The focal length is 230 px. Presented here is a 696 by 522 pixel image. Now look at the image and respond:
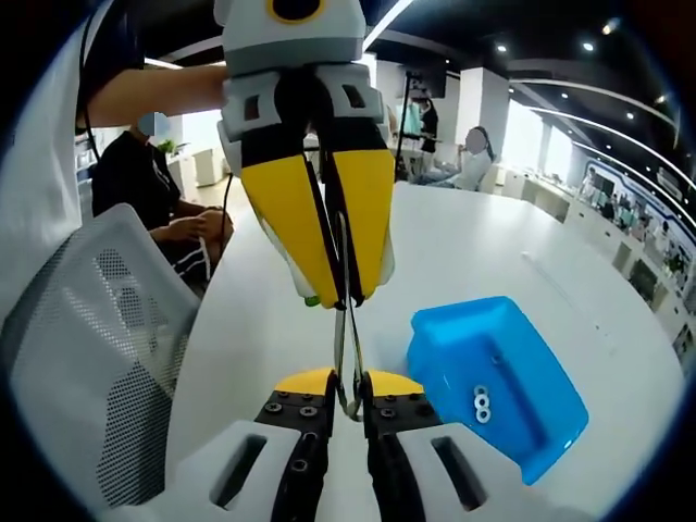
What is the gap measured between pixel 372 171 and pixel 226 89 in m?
0.098

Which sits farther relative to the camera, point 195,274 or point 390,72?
point 390,72

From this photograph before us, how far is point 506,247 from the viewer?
1.341ft

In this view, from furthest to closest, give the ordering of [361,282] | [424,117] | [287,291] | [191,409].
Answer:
[424,117], [287,291], [191,409], [361,282]

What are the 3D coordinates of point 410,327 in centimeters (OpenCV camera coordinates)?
(6.4, 6.6, 23.4)

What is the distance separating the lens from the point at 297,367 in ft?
0.616

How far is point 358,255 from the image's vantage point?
6.4cm

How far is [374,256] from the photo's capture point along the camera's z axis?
65 millimetres

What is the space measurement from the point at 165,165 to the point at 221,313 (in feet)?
2.988

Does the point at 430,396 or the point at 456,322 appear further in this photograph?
the point at 456,322

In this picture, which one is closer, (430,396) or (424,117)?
(430,396)

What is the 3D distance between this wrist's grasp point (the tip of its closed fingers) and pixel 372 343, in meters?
0.094

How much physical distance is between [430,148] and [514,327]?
250.8cm

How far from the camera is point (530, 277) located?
1.058 feet

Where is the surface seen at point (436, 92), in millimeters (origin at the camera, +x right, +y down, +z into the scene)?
(666, -1338, 1314)

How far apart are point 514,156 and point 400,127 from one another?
3.690 metres

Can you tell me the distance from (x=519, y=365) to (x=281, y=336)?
245 mm

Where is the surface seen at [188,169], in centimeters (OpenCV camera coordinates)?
(-229.9, -138.1, 246.6)

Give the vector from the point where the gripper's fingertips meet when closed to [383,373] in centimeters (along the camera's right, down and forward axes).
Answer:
(1.2, -0.9, -2.1)

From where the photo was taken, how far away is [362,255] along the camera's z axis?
0.210 ft

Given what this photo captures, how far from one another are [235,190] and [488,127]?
4.409 m

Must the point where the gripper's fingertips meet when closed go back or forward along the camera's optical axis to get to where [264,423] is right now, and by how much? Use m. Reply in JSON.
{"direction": "back", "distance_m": 0.069}

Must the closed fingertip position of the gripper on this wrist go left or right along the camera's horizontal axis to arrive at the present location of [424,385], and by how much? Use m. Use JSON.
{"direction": "right", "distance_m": 0.057}

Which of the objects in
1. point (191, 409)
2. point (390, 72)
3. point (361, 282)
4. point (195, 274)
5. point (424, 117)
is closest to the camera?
point (361, 282)

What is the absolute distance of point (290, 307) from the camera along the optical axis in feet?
0.818

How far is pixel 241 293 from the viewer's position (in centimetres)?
26.1

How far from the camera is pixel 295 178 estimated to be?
64 millimetres
